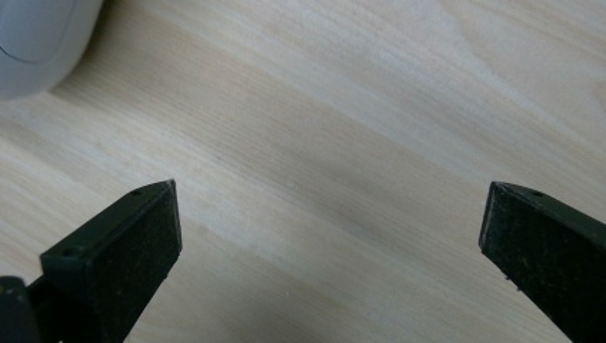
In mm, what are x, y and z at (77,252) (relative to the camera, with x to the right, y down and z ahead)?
(-41, 15, 57)

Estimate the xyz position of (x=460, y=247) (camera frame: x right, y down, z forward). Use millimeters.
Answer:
(78, 38, 152)

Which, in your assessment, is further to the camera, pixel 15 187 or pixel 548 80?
pixel 15 187

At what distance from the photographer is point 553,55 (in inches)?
5.59

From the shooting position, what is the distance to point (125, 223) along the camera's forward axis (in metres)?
0.067

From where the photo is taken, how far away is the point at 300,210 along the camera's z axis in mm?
155

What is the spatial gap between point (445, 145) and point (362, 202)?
48 mm

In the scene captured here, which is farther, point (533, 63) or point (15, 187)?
point (15, 187)

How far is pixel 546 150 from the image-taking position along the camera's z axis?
0.477 ft

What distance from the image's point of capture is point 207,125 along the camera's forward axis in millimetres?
155

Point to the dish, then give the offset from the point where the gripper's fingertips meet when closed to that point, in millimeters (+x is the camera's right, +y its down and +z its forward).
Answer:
[35, 43], offset (-111, -55, 6)

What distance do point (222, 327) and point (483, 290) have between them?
0.134 m

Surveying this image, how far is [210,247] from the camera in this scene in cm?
16.0

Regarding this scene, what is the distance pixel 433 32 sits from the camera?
5.70 inches

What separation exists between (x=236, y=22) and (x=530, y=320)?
0.206 metres

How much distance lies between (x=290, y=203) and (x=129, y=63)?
10.8 cm

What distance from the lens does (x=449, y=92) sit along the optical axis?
0.480 feet
